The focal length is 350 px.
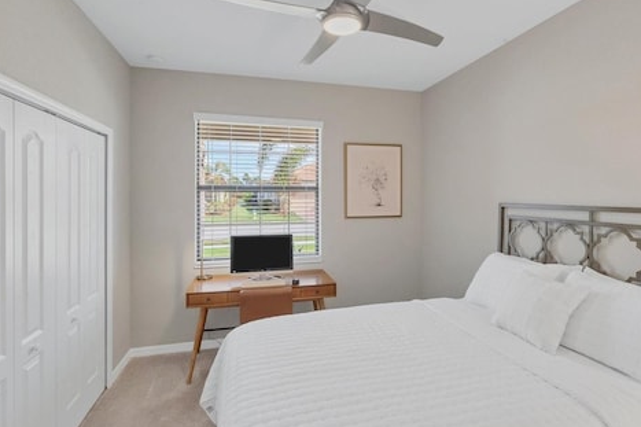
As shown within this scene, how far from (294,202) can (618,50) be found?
2.97 m

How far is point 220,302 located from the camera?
3.13m

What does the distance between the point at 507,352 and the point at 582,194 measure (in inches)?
48.1

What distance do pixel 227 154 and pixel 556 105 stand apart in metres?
2.98

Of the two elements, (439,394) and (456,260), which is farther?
(456,260)

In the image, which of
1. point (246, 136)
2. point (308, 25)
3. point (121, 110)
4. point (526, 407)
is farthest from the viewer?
point (246, 136)

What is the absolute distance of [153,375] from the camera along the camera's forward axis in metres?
3.15

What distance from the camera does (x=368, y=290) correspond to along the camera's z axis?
159 inches

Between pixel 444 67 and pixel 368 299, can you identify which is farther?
pixel 368 299

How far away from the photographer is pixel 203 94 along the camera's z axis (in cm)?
356

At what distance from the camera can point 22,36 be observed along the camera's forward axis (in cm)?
173

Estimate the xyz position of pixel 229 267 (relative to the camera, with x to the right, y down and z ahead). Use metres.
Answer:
(-0.91, 0.53, 3.62)

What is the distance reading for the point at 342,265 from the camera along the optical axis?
13.1 ft

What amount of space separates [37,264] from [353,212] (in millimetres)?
2799

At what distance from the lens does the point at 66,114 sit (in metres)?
2.16

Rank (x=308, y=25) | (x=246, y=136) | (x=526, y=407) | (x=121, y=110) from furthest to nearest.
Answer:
(x=246, y=136)
(x=121, y=110)
(x=308, y=25)
(x=526, y=407)

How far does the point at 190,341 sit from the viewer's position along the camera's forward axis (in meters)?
3.63

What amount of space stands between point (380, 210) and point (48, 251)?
9.95 ft

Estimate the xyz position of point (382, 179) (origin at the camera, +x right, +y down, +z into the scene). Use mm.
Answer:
(736, -413, 4044)

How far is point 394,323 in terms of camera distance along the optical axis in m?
2.24

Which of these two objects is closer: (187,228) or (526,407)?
(526,407)

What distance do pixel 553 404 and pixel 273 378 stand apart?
1.15 metres

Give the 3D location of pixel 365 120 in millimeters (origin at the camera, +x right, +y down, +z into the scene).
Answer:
(536, -1096, 3978)
